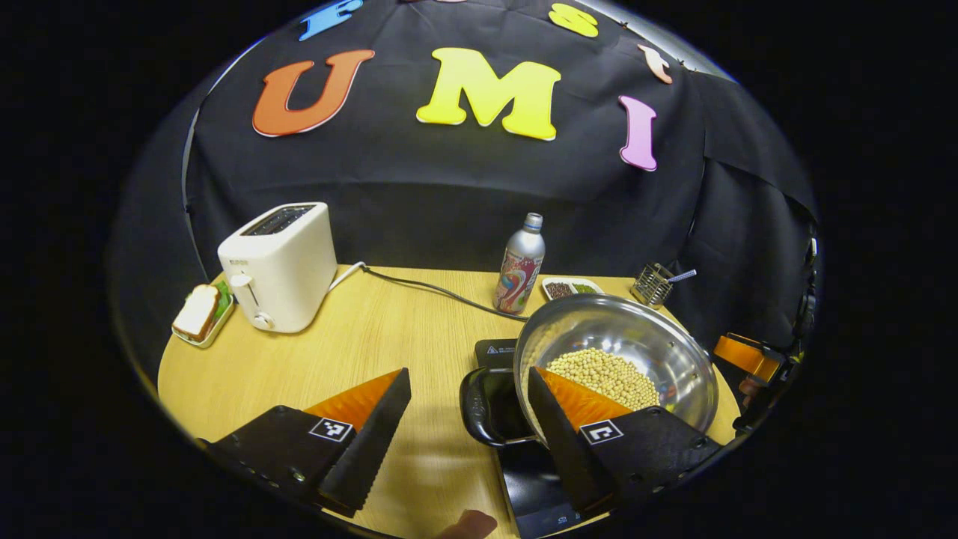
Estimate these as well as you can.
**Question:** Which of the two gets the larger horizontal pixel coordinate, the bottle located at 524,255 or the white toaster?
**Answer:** the bottle

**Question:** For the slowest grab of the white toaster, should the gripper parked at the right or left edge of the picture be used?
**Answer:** right

